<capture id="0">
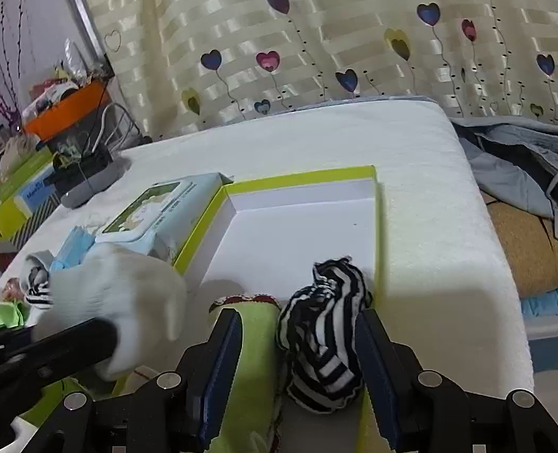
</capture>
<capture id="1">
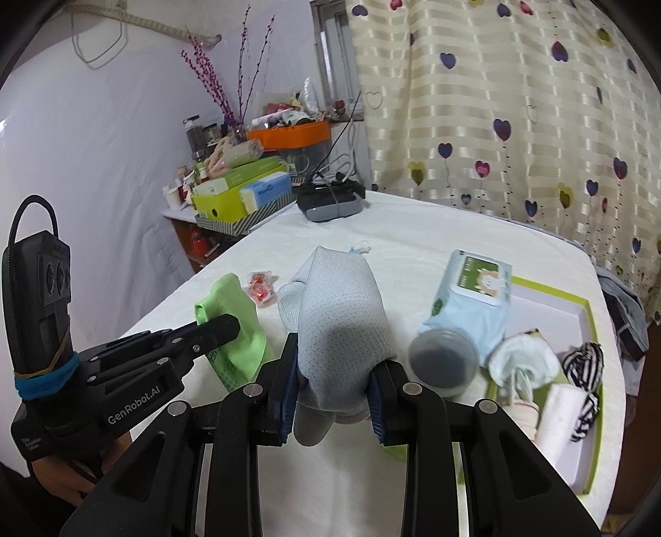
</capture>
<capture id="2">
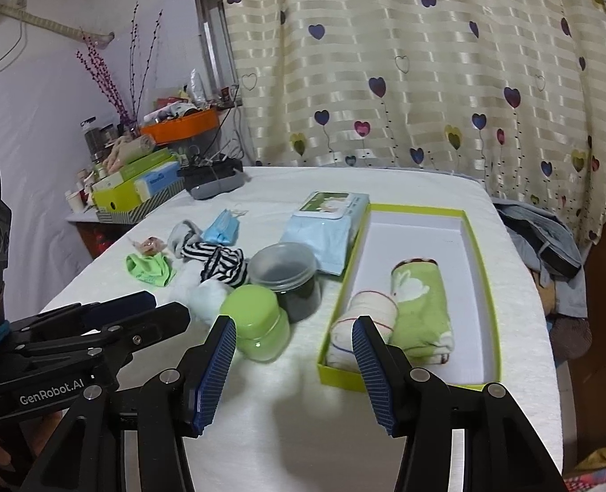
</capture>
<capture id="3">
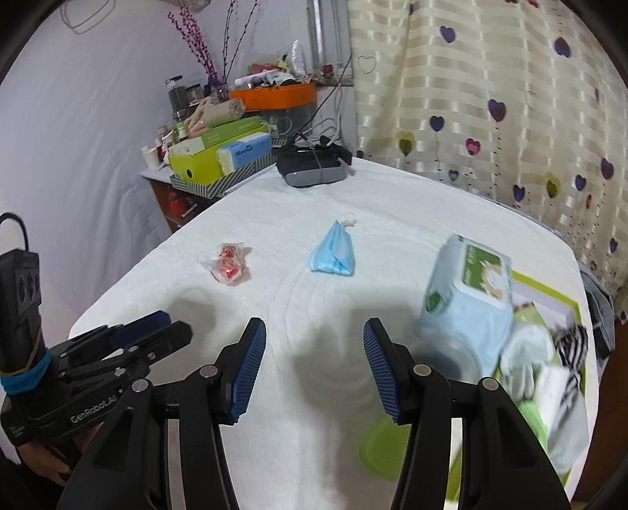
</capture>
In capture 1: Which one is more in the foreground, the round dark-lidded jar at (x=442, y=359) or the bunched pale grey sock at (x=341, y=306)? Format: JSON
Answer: {"result": "bunched pale grey sock"}
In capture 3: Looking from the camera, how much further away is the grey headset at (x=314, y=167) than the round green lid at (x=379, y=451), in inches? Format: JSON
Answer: {"result_in": 11.9}
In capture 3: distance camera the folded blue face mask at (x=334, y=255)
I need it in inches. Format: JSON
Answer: {"result_in": 11.7}
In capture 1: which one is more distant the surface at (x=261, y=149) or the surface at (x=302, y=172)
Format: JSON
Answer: {"result": "surface at (x=302, y=172)"}
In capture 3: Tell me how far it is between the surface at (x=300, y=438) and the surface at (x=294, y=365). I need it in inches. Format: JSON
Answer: {"result_in": 2.9}
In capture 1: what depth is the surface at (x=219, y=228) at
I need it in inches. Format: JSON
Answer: {"result_in": 24.8}
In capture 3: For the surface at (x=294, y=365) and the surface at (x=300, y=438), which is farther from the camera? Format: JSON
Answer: {"result": "surface at (x=294, y=365)"}
